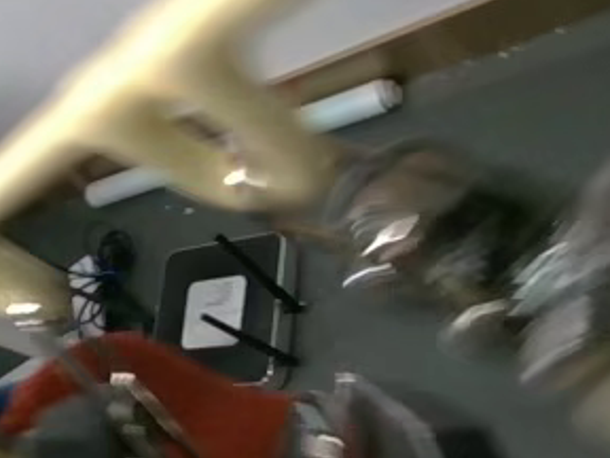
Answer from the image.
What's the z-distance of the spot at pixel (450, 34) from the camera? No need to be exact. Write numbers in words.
one thousand one hundred sixty-one millimetres
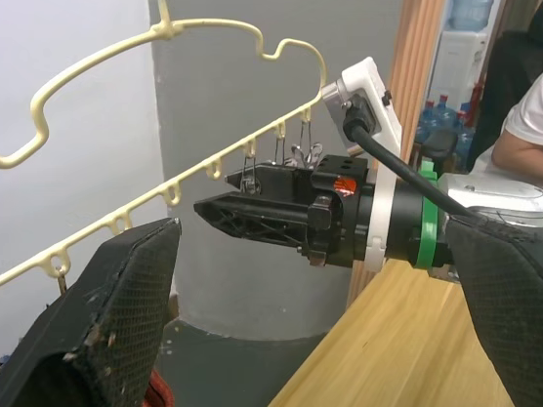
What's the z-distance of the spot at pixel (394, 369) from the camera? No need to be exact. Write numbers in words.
three hundred eighty-nine millimetres
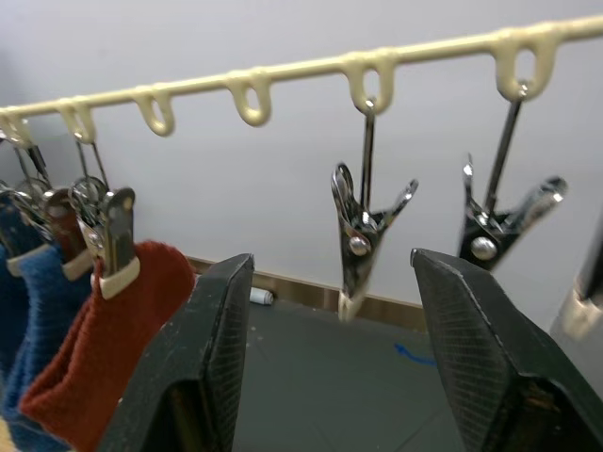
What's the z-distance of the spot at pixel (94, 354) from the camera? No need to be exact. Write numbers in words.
one hundred seventy millimetres
